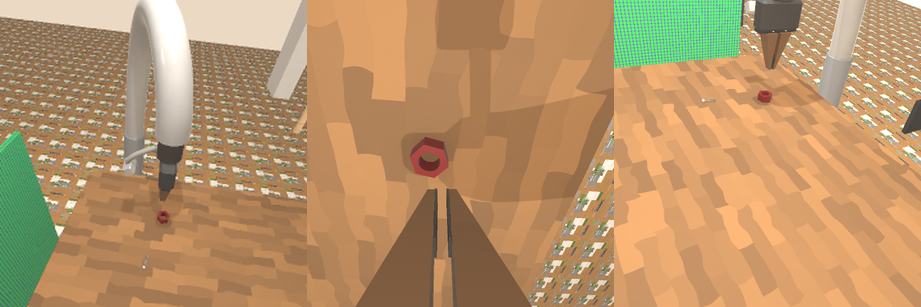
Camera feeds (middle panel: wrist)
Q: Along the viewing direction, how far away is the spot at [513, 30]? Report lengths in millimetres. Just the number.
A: 157
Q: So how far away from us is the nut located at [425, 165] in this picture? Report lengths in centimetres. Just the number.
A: 19.8
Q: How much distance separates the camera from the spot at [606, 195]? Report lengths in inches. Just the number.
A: 44.0
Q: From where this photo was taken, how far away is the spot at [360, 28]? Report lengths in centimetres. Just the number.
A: 14.7
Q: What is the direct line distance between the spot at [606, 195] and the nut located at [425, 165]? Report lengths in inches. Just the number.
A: 47.9
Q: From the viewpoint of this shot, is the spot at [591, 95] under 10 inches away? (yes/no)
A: yes
